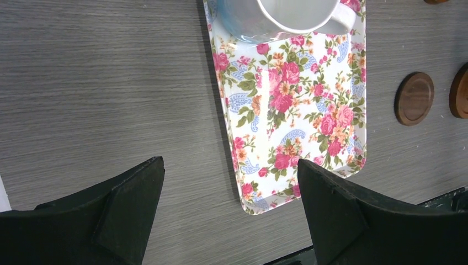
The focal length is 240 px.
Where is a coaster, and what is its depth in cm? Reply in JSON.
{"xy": [415, 94], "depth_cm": 39.3}
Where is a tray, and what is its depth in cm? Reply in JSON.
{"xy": [291, 81], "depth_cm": 30.2}
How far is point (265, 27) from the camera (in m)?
0.199
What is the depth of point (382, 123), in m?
0.388
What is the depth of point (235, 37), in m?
0.263
